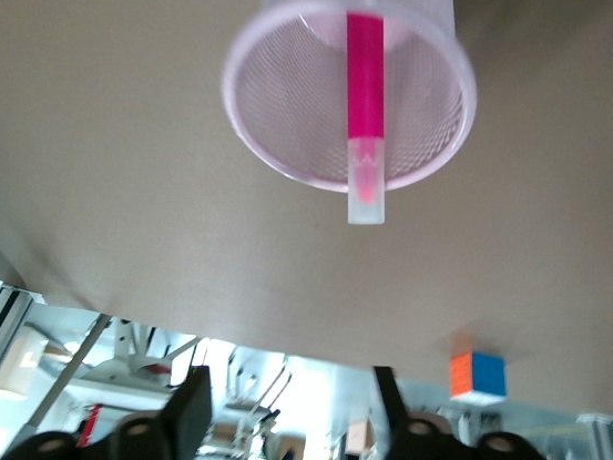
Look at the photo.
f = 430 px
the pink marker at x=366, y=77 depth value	16.8cm
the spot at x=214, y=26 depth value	22.9cm
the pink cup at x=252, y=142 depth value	16.3cm
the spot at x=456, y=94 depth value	15.8cm
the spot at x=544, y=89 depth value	23.1cm
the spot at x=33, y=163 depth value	36.7cm
